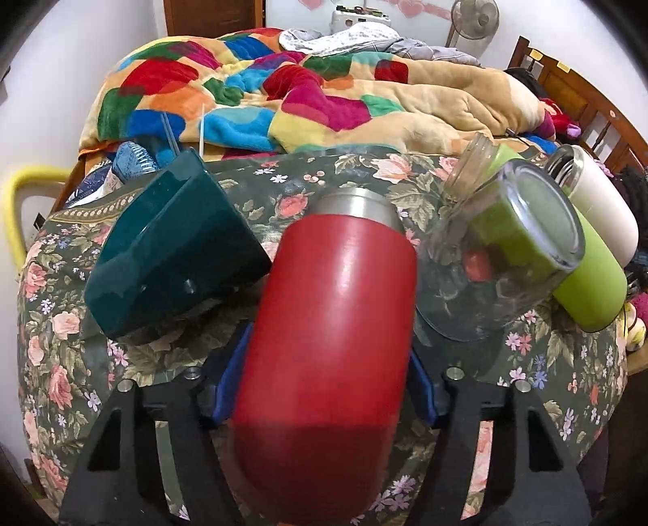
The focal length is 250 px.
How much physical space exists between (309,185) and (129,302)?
0.13m

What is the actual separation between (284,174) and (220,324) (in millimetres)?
113

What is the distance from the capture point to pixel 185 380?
69 millimetres

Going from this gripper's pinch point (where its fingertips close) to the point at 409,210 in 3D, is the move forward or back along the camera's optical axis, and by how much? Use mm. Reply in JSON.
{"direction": "forward", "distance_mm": 35}

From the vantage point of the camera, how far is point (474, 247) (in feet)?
0.29

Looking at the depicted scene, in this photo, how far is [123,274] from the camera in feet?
0.24

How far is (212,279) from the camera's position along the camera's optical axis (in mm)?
93

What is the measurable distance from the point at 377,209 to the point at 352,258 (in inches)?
1.05

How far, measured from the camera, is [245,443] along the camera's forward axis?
0.06 m

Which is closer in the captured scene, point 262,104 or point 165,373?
point 165,373

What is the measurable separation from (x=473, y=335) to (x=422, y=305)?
3.6cm

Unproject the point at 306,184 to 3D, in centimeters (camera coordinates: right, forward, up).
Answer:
(-1.3, 16.9, 5.4)

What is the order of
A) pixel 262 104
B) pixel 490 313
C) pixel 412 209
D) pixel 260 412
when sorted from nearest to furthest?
pixel 260 412 < pixel 490 313 < pixel 412 209 < pixel 262 104

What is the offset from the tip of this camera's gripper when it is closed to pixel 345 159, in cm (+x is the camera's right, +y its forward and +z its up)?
(1.6, 5.3, 11.4)

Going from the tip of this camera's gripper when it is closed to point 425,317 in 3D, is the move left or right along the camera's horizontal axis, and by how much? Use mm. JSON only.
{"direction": "right", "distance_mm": 56}

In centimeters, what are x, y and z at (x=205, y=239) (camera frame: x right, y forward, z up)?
(-4.2, 8.1, 0.8)

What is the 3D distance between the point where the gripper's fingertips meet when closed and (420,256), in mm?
65

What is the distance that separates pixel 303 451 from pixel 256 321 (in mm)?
47

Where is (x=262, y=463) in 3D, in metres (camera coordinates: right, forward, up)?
(-0.018, 0.053, -0.060)

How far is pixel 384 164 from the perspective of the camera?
0.599ft

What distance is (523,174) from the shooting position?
0.07m

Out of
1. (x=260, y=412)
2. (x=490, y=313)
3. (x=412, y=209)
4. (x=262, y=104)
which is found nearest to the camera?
(x=260, y=412)

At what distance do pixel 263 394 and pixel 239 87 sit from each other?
23.96 inches

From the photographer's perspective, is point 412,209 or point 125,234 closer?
point 125,234

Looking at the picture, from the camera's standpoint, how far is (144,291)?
0.08 metres

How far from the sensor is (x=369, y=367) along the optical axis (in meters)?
0.07

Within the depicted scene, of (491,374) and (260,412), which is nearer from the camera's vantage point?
(260,412)
